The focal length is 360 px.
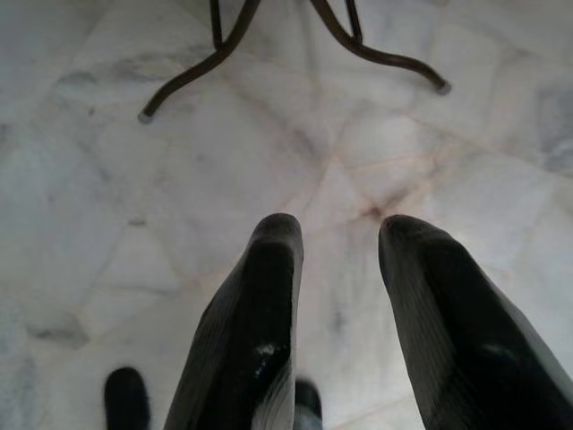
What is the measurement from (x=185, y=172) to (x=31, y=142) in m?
0.376

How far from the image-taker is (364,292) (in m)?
0.665

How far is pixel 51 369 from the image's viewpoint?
655 mm

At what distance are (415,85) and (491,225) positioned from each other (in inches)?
13.64

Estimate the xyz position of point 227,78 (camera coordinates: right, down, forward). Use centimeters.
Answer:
(-13.0, -30.5, 82.8)

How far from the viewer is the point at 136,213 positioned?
2.448 feet

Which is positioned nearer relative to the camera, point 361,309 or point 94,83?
point 361,309

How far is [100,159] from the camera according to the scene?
797mm

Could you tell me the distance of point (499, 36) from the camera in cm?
83.0

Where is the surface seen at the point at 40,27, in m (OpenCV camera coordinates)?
(-0.595, -0.447, 0.873)

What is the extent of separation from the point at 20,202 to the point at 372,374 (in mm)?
823

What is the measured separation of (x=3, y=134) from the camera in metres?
0.822

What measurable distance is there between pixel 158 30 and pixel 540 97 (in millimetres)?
906

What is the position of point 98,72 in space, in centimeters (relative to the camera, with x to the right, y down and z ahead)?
(-43.9, -32.5, 84.0)

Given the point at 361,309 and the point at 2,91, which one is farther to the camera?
the point at 2,91

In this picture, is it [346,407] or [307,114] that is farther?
[307,114]

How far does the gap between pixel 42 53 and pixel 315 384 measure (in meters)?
0.963

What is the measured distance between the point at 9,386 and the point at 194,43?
80.1cm

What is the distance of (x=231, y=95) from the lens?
2.683ft

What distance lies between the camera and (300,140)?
30.22 inches

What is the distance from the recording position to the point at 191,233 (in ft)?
2.353
